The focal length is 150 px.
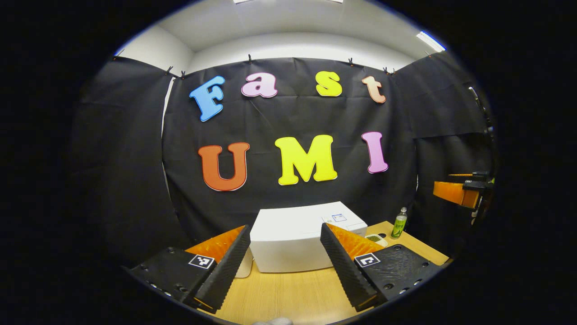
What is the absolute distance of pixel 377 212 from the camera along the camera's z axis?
76.6 centimetres

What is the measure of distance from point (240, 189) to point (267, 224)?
12.32 inches

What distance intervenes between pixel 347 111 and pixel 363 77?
1.266 feet

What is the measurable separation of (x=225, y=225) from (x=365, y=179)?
849 mm

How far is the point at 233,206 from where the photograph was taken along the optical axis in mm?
689

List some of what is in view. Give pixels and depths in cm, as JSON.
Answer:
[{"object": "slim green bottle", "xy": [399, 223], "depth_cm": 45.0}]

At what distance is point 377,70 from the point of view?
29.38 inches

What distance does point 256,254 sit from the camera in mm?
363

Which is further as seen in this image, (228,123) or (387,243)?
(228,123)

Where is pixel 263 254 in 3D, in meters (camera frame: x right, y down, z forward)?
(-0.075, 0.316, 0.363)

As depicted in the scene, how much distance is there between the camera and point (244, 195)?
27.56 inches

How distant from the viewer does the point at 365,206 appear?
760mm

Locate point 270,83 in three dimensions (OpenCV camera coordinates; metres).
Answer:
(-0.098, -0.539, 0.717)

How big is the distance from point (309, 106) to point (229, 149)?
0.51m

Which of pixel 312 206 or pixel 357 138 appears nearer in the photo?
pixel 312 206

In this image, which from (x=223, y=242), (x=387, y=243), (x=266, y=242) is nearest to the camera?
(x=223, y=242)

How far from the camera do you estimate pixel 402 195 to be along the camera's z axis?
75.8cm

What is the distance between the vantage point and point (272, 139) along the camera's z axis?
0.73 metres
